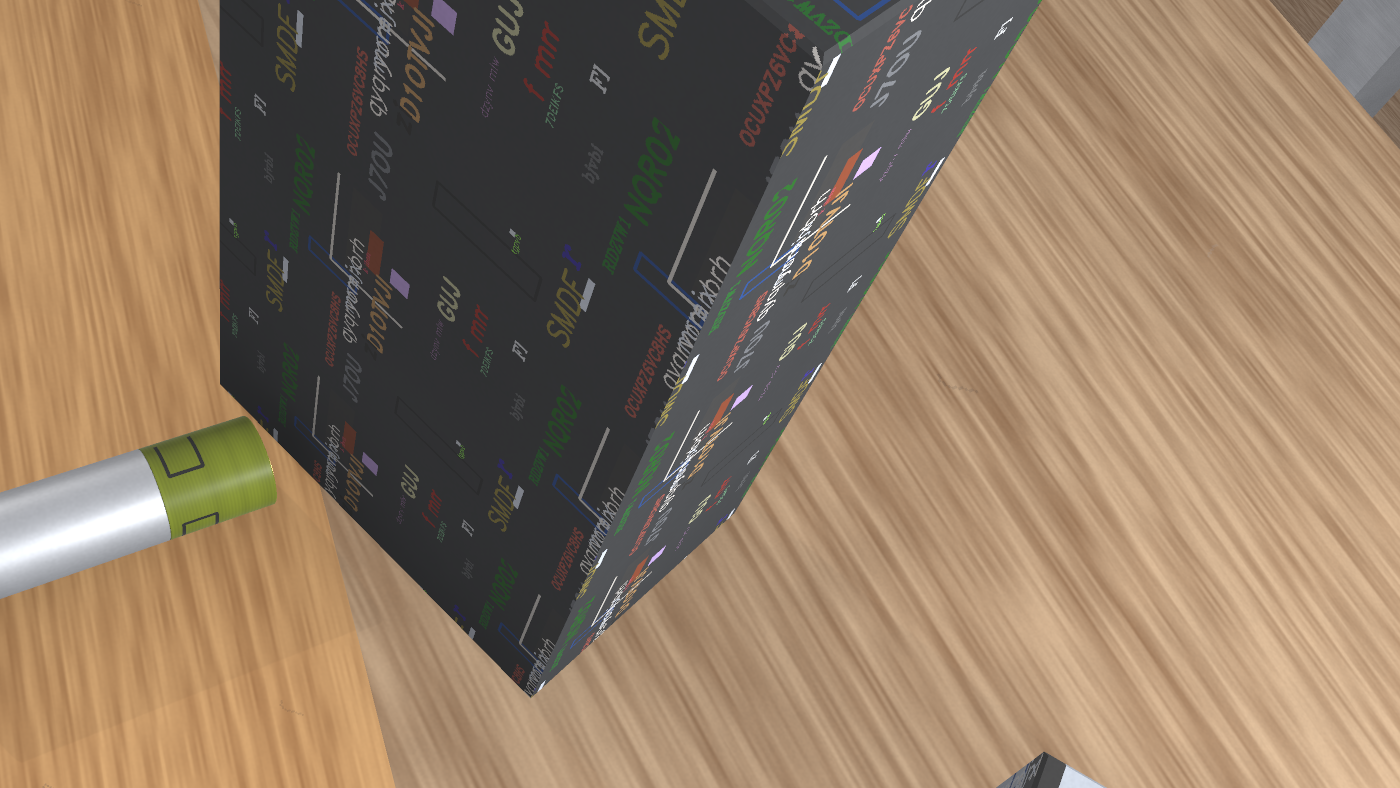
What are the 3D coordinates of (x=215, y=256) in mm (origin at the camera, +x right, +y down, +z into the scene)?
(-105, -30, 329)

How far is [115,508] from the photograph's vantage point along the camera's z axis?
0.902 feet

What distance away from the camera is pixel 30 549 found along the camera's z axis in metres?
0.268

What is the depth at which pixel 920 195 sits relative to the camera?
0.236m

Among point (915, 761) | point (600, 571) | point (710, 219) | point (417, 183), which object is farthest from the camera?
point (915, 761)

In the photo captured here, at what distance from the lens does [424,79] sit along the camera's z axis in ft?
0.656

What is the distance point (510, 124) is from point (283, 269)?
85 mm

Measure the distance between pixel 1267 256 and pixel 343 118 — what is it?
0.287 meters

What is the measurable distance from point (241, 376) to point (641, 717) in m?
0.104

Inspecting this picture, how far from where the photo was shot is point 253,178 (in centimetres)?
25.0

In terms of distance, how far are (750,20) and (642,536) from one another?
12.5 centimetres

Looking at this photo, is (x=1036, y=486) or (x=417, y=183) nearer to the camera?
(x=417, y=183)

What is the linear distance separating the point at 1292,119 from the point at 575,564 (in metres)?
0.304

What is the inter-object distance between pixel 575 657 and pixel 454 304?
0.099 m

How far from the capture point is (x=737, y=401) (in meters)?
0.241

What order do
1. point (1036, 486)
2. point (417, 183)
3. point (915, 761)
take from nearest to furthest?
point (417, 183) < point (915, 761) < point (1036, 486)

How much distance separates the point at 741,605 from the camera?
0.318 m

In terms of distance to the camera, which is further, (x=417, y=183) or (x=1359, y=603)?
(x=1359, y=603)

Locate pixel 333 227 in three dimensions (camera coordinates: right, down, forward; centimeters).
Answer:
(-5.8, -2.6, 24.0)

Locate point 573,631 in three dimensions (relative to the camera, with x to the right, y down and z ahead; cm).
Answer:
(-2.3, 4.3, 27.7)

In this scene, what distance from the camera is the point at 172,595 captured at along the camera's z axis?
287 mm

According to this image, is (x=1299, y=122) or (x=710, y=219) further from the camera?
(x=1299, y=122)

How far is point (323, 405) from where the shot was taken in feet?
0.927
